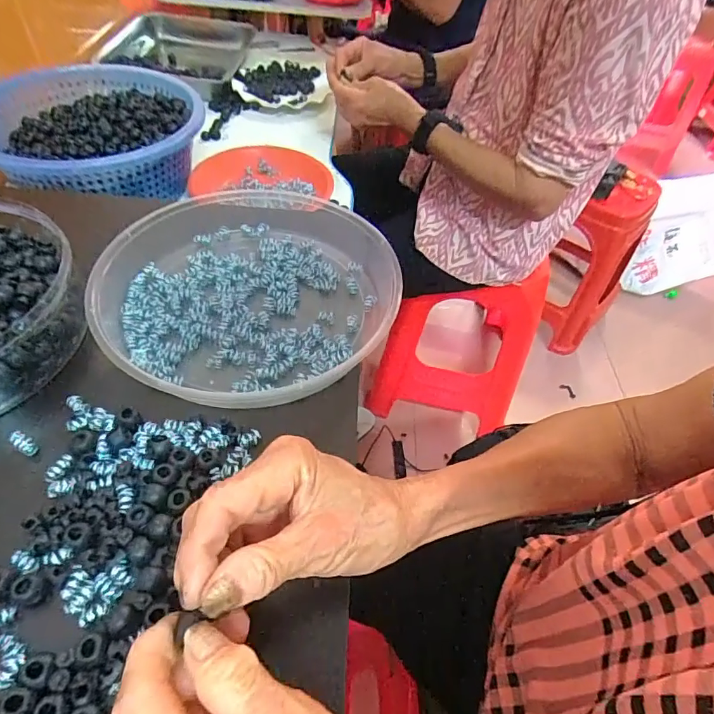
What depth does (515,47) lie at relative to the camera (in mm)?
610

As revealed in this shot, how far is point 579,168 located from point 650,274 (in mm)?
1204

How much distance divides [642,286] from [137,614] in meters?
1.765

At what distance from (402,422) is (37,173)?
2.971 ft

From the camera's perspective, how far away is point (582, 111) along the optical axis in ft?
1.808

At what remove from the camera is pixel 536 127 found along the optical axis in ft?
1.956

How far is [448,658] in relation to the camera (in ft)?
1.451

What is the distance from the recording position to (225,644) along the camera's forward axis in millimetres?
180

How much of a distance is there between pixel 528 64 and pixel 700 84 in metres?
2.083

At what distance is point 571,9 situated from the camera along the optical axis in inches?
19.63

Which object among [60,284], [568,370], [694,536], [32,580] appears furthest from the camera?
[568,370]

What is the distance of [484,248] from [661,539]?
0.610 metres

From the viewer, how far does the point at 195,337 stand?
14.14 inches

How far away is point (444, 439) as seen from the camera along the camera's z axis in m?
1.201

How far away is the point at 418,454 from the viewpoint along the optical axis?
3.869ft

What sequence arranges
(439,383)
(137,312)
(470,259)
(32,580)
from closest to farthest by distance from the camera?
(32,580) → (137,312) → (470,259) → (439,383)

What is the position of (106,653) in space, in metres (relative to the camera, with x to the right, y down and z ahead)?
(-0.121, 0.143, 0.226)

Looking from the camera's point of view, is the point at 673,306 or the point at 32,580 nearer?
the point at 32,580

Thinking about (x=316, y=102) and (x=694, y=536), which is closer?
(x=694, y=536)

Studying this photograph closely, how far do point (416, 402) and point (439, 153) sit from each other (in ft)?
2.142

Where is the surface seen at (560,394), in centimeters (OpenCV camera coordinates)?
(63.6, 11.8, 146.6)

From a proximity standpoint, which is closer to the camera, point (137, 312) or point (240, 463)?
point (240, 463)

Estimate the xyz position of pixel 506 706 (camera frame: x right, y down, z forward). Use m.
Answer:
(0.102, 0.239, 0.321)
